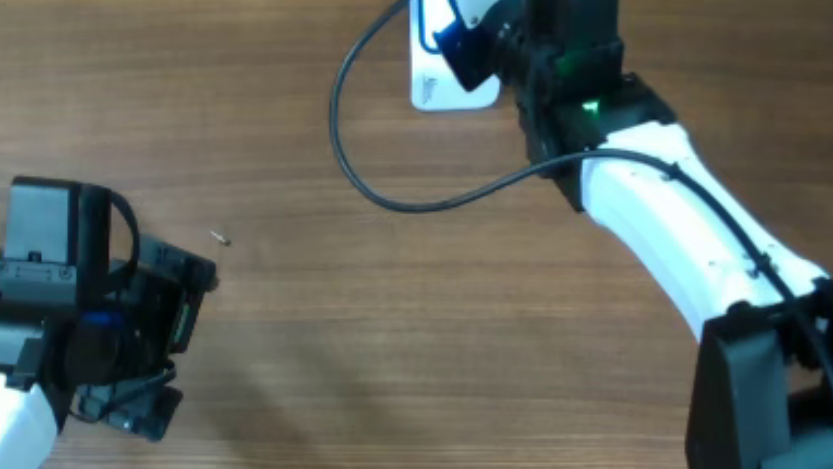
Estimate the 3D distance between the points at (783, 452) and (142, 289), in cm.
42.3
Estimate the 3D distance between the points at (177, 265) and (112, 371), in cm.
10.2
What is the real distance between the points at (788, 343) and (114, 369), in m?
0.41
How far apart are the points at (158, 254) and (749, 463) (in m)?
0.42
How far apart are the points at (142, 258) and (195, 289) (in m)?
0.05
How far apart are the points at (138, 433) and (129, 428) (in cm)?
0.7
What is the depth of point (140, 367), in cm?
67.8
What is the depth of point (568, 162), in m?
0.66
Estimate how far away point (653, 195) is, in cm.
58.6
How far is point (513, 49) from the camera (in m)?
0.72
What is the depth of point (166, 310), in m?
0.69
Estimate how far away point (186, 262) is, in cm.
70.4
